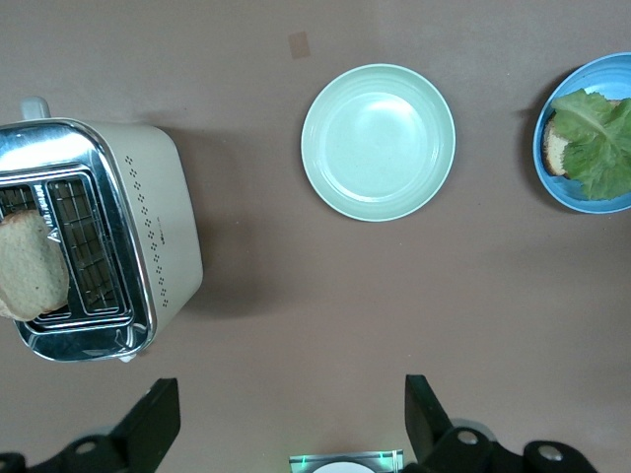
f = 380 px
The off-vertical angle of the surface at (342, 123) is 84 degrees.
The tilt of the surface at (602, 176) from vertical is 73 degrees.
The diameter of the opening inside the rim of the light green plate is 7.3 inches.
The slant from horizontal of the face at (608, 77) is 14 degrees.
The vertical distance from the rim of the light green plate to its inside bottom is 0.6 inches.
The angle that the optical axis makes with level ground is 76 degrees.
